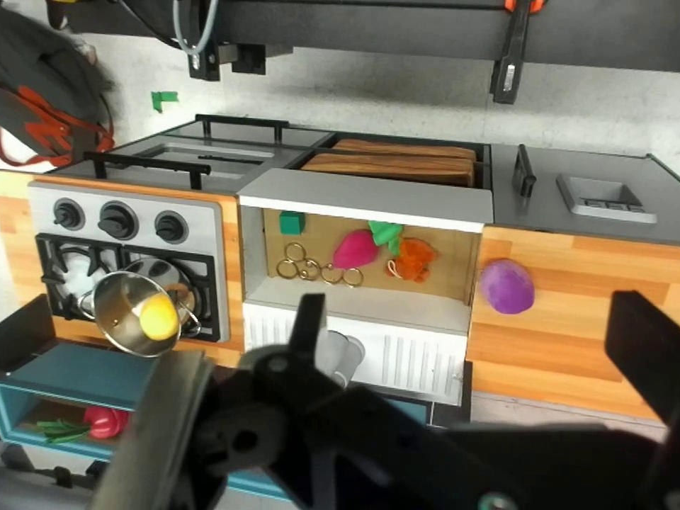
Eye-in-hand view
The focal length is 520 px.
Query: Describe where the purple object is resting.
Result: It is on the wooden countertop to the right of the open white compartment.
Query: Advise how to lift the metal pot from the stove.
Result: Grip it by a side handle and keep it level so its contents don't tip out.
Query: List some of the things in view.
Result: Stove, metal pot, control knobs, gold rings, green block, wooden counter, backpack
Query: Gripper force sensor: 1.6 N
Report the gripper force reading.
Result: 1.6 N
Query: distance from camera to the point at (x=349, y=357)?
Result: 73.2 centimeters
